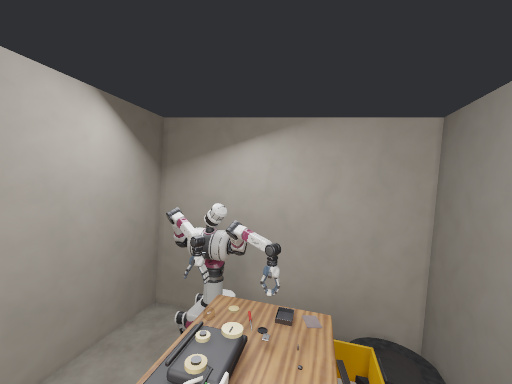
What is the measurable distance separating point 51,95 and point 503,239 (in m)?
3.093

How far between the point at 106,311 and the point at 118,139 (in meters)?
1.661

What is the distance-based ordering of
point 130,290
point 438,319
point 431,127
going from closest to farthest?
point 438,319 < point 431,127 < point 130,290

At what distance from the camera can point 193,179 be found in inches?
115.89

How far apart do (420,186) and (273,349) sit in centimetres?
204.9

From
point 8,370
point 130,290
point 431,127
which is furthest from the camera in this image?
point 130,290

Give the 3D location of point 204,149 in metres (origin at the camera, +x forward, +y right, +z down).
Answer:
(2.898, -0.605, -0.499)

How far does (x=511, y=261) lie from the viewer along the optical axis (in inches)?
54.67

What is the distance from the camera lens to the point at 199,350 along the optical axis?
3.423ft

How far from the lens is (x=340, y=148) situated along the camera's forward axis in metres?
2.526

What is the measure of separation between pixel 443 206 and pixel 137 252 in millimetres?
3072

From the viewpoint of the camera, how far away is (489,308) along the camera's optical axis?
1531 mm

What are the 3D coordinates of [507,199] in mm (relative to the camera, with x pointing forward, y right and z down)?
(1452, 1480, 44)

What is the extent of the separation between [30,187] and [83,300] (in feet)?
3.509

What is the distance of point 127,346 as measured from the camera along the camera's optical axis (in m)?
2.278

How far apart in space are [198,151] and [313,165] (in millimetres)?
1339

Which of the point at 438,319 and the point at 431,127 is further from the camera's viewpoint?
the point at 431,127

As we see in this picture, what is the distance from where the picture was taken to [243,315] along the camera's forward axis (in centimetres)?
150.0

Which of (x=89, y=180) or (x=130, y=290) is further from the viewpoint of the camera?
(x=130, y=290)

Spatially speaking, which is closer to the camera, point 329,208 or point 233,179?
point 329,208

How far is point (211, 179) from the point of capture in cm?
288.6

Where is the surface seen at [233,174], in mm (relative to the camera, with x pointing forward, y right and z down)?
(2818, -257, -200)

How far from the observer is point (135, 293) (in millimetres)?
2757
